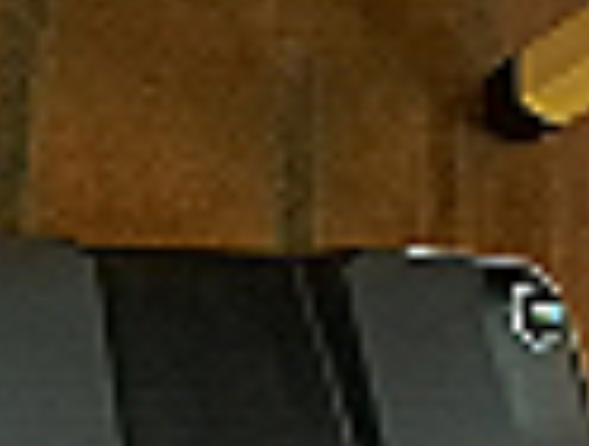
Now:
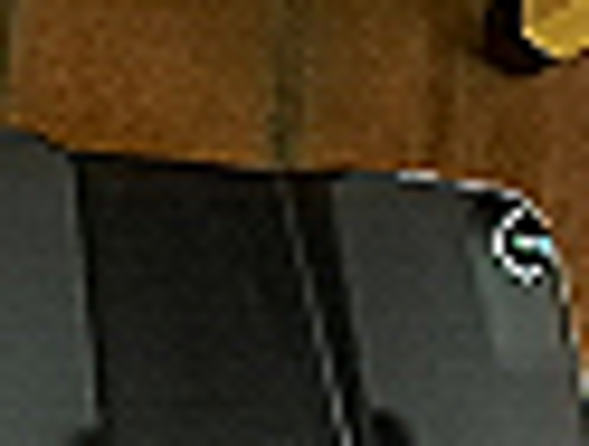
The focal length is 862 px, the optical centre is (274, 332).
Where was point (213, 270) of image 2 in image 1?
[235, 356]
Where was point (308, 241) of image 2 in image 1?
[326, 323]
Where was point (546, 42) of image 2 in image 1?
[545, 109]
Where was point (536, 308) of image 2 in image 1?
[554, 376]
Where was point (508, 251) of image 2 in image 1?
[522, 324]
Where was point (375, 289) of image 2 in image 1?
[393, 367]
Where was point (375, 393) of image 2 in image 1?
out of view
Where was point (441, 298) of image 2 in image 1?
[459, 372]
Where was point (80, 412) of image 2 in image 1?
out of view
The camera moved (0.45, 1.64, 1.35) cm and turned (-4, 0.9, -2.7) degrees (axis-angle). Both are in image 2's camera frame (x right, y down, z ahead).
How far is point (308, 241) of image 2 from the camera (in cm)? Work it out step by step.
Same point in image 1: (326, 323)
Lens distortion: small
Without the rotation = (326, 323) rotated by (4, -0.9, 2.7) degrees = (314, 265)
Shift in y = 265 − 241 = 24 px
Pixels from centre = 265 − 332 = -67 px
Depth = (focal length × move down − pixels from centre × move ahead) ÷ shift = (862 × 1.64 − (-67) × 1.35) ÷ 24 = (1413.68 − (-90.45)) ÷ 24 = 1504.13 ÷ 24 = 62.7 cm
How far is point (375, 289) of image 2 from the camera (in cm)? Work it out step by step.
Same point in image 1: (393, 367)
Lens distortion: small
Without the rotation = (393, 367) rotated by (4, -0.9, 2.7) degrees = (379, 312)
Shift in y = 312 − 289 = 23 px
Pixels from centre = 312 − 332 = -20 px
Depth = (focal length × move down − pixels from centre × move ahead) ÷ shift = (862 × 1.64 − (-20) × 1.35) ÷ 23 = (1413.68 − (-27)) ÷ 23 = 1440.68 ÷ 23 = 62.6 cm
